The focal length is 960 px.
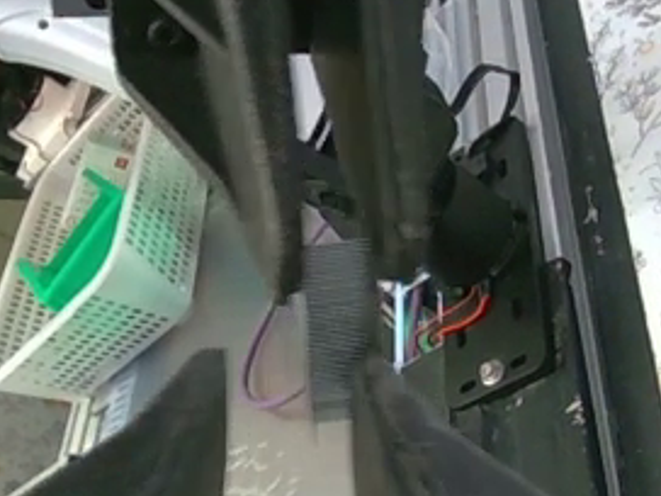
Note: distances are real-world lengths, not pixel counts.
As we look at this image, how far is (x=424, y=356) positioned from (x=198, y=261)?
0.37 meters

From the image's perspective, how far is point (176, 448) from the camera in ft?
0.32

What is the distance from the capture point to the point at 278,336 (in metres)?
0.73

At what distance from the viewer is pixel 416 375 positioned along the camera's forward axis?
1.903 feet

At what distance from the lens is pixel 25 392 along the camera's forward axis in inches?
34.41

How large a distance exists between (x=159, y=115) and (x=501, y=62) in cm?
54.5

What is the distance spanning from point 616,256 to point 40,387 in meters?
0.57

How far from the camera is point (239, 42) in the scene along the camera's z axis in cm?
13.5

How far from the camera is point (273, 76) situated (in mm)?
133

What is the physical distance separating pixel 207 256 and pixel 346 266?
762mm

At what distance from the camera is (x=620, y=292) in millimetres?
498

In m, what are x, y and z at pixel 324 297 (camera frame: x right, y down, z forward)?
(-0.001, 0.007, 0.141)

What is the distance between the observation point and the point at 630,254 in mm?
505

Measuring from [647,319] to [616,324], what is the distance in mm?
22

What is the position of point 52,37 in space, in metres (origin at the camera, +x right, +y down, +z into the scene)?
(-0.137, -0.103, 0.461)

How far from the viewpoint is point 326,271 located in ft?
0.46

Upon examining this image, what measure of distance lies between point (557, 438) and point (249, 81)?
380 millimetres

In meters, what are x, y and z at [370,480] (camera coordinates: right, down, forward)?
(0.005, 0.029, 0.120)
